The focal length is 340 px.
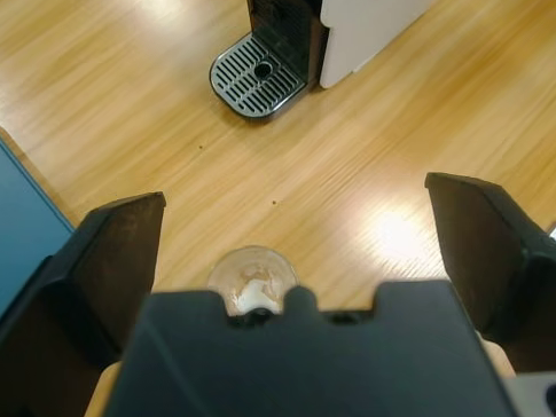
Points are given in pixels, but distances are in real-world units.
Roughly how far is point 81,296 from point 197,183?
0.930ft

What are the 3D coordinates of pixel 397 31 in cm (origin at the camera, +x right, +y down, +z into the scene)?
(13.5, -20.0, 38.6)

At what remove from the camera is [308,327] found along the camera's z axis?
0.168ft

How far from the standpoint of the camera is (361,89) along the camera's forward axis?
1.254 feet

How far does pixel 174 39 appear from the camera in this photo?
39.3 centimetres

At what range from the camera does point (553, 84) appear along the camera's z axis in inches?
15.26

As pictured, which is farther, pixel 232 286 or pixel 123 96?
pixel 123 96

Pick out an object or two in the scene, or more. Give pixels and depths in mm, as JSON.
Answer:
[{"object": "tumbler", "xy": [253, 280], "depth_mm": 331}]

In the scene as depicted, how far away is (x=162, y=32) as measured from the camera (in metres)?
0.40

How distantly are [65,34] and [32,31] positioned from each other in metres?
0.04

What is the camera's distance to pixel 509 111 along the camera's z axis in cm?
37.8

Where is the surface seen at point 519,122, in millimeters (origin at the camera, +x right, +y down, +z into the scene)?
(272, -97, 375)

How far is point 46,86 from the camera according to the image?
376 mm

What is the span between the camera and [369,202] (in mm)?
351

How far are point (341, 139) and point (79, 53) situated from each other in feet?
0.99

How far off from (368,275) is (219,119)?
0.23 meters

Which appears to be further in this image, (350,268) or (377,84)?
(377,84)
